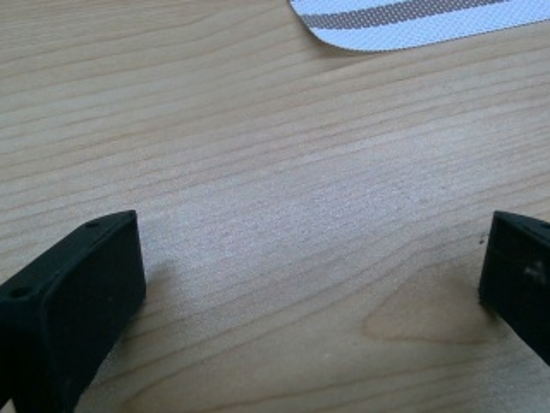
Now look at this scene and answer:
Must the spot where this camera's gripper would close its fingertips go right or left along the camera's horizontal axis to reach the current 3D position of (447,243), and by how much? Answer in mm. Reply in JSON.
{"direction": "right", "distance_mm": 39}

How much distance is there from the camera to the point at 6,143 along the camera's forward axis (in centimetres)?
11.8

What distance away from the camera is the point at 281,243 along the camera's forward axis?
0.105 metres

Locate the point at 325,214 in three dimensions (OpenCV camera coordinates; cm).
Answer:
(1.5, 0.2, 10.9)

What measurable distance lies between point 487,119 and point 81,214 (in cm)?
13.4

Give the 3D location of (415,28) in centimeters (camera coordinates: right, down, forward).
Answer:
(5.5, -6.9, 14.4)

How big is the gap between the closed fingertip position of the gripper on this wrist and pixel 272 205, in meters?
0.013

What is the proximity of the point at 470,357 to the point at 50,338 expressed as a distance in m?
0.092

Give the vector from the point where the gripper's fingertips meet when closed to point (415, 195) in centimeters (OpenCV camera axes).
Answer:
(3.2, -1.0, 0.0)

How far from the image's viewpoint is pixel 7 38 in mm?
140

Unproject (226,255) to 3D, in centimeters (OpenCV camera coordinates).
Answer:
(-1.4, 1.4, 10.3)

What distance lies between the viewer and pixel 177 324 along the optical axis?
94 millimetres

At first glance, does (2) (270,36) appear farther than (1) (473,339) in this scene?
Yes

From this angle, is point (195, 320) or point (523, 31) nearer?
point (195, 320)

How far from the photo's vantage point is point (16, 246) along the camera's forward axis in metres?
0.103

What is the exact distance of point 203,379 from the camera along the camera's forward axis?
89 mm

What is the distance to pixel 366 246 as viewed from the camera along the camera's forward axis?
0.105 metres

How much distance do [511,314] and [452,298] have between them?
2.3cm

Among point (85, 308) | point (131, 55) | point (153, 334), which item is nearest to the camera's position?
point (85, 308)

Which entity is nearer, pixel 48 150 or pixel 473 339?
pixel 473 339

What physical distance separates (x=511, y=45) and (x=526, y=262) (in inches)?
4.42

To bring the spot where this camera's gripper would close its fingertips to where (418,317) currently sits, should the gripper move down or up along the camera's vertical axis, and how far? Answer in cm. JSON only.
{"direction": "down", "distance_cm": 2.2}

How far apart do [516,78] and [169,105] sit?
0.125 m

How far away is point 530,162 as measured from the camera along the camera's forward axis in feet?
0.390

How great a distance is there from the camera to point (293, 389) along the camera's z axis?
8.8cm

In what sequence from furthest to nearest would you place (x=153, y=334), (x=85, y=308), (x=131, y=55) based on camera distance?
(x=131, y=55) → (x=153, y=334) → (x=85, y=308)

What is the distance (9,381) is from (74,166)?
0.239ft
